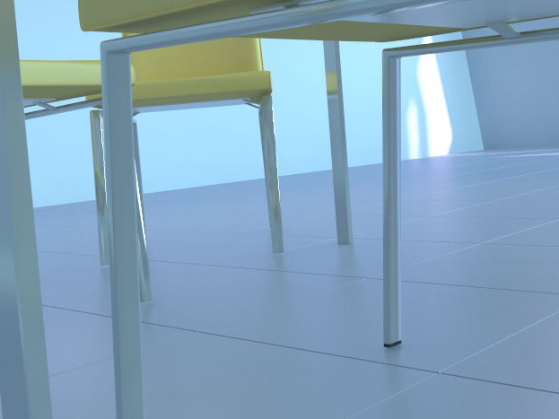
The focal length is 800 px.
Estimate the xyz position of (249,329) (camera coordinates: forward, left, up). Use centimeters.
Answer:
(103, 4, -15)

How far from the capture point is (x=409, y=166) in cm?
477

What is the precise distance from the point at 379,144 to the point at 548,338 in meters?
4.63

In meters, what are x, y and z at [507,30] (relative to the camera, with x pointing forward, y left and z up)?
(0.73, -0.21, 0.16)

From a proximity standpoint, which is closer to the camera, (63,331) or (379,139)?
(63,331)

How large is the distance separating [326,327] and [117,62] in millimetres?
523

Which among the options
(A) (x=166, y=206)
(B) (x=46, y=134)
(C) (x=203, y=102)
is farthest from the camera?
(B) (x=46, y=134)

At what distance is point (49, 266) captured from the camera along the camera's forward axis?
67.7 inches

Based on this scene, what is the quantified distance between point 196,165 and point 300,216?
204cm

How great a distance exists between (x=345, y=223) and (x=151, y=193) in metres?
2.46

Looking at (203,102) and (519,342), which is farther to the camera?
(203,102)

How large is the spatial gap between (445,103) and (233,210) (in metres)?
3.73

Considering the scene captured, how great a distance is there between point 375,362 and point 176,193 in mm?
3116

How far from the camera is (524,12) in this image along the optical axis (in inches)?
25.8

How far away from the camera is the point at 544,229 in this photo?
1.76 m

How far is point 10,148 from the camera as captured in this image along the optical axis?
434mm

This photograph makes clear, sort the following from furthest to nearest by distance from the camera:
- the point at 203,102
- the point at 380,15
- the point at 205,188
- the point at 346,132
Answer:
1. the point at 346,132
2. the point at 205,188
3. the point at 203,102
4. the point at 380,15

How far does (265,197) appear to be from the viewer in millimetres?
3196

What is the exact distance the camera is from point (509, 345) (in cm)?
89

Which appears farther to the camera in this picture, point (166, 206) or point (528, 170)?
point (528, 170)

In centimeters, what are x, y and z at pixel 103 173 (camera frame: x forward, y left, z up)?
(164, 37, 7)

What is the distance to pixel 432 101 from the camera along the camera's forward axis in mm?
5967

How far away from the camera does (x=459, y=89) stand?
20.6ft
